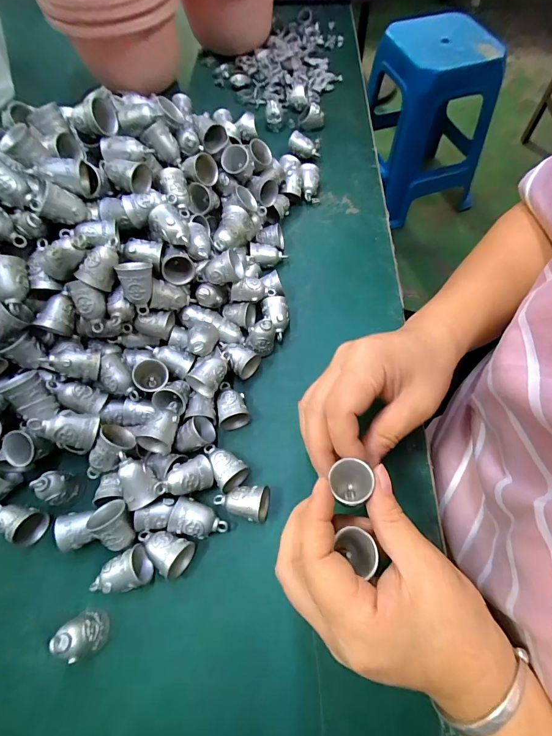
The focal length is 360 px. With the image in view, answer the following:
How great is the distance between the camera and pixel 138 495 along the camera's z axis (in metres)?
0.246

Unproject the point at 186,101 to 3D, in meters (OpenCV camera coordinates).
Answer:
(-0.108, -0.330, 0.455)

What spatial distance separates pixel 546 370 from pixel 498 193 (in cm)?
144.5

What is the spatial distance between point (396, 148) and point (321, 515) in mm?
1164

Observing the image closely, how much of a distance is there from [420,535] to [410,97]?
1.142 m

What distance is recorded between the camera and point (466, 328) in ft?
0.775

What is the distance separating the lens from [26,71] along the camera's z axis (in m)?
0.603

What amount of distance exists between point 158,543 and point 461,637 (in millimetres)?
183

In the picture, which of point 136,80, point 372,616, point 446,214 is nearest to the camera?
point 372,616

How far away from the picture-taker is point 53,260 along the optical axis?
266 millimetres

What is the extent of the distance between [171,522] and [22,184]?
25.0 centimetres

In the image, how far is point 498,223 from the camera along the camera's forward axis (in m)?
0.289

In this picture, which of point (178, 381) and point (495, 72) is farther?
point (495, 72)

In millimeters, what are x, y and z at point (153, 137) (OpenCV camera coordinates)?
(-98, -190, 306)

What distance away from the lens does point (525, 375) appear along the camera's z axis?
0.196 metres

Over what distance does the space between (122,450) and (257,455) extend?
9.5 centimetres

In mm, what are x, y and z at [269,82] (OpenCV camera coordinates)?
(-5, -383, 482)

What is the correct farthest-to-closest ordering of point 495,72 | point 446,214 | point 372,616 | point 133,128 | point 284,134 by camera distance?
point 446,214
point 495,72
point 284,134
point 133,128
point 372,616

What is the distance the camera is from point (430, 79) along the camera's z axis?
884mm

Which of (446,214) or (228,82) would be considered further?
(446,214)

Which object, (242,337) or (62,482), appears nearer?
(62,482)

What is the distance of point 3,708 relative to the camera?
0.758ft

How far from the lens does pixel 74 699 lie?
230 millimetres
